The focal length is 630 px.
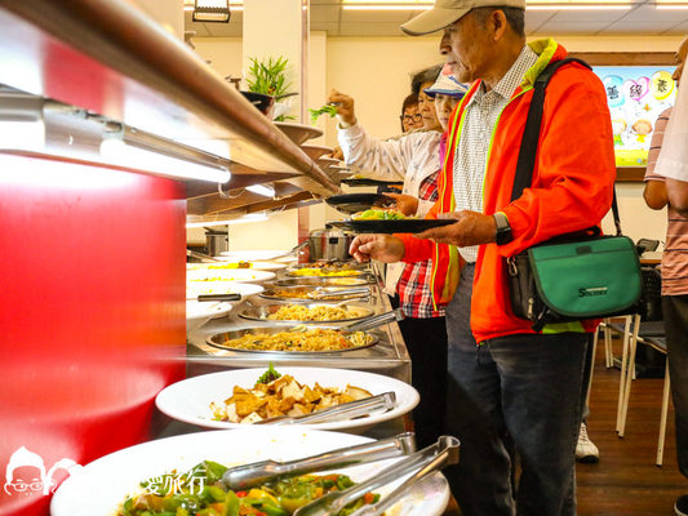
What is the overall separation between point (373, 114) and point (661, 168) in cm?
710

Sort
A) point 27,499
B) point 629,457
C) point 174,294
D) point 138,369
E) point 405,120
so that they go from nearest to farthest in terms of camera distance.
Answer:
point 27,499
point 138,369
point 174,294
point 629,457
point 405,120

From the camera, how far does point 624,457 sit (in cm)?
399

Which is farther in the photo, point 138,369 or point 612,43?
point 612,43

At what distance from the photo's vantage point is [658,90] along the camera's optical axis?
320 inches

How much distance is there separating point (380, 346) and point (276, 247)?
9.94 feet

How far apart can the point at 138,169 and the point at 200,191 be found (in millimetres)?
471

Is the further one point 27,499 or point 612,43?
point 612,43

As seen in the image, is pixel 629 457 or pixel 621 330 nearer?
pixel 629 457

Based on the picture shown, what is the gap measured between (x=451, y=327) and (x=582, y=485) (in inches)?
75.7

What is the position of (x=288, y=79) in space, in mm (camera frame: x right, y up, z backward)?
(-400, 1291, -4552)

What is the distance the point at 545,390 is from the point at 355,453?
106 cm

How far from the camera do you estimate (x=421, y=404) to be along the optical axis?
3580 mm

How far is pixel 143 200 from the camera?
4.22ft

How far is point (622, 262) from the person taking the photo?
1.78m

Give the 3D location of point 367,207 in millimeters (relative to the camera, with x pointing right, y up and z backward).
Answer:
(127, 279, -3440)

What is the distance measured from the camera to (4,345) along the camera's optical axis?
0.76 metres

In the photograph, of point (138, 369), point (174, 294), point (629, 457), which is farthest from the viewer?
point (629, 457)

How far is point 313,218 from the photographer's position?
351 inches

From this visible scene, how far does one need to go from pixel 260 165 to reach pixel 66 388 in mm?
576

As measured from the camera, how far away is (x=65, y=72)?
0.37 meters

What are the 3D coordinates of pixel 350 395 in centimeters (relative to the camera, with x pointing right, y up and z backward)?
(2, -32, -147)

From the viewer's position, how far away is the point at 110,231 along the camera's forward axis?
1101 millimetres
